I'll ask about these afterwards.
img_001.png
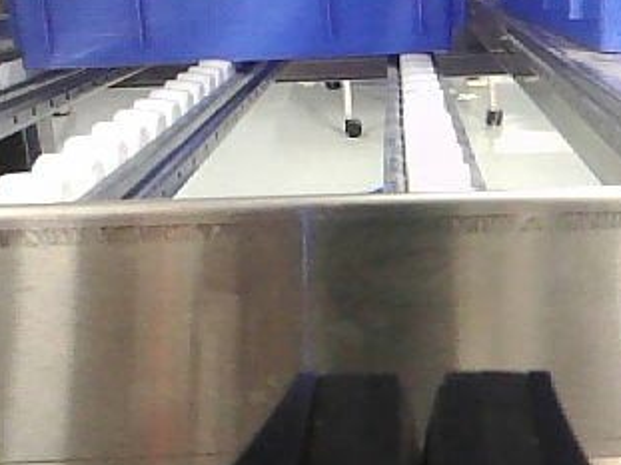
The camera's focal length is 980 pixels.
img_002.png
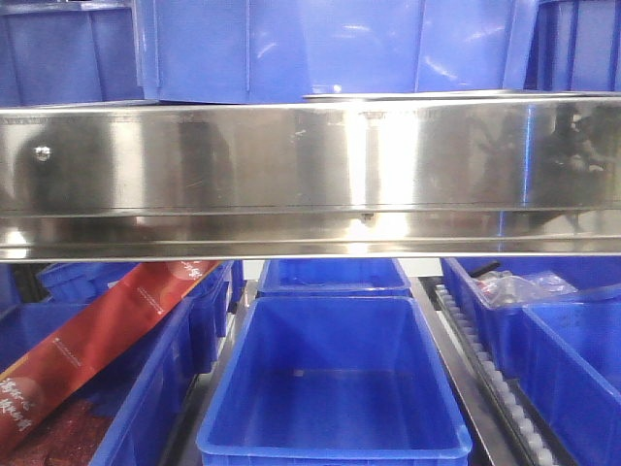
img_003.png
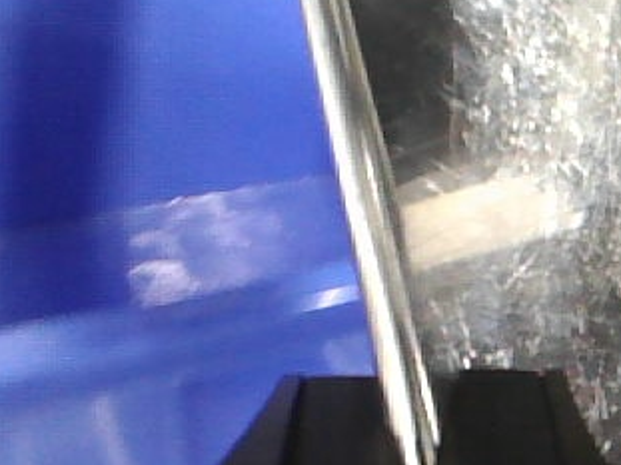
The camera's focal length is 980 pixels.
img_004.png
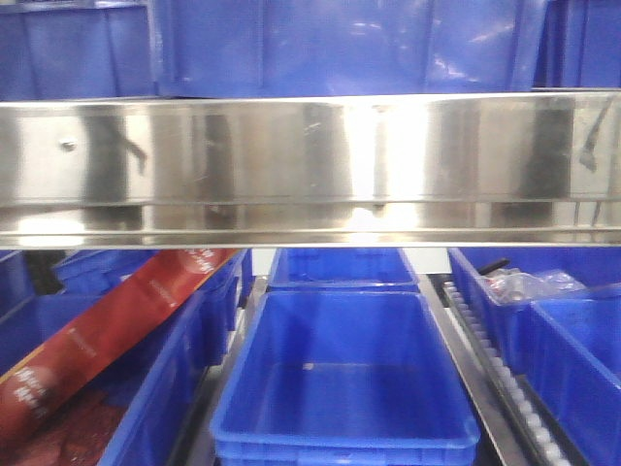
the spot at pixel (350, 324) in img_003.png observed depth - 27 cm
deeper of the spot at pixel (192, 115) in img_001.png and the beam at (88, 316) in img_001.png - The spot at pixel (192, 115) in img_001.png
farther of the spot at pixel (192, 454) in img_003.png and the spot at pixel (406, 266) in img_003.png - The spot at pixel (192, 454) in img_003.png
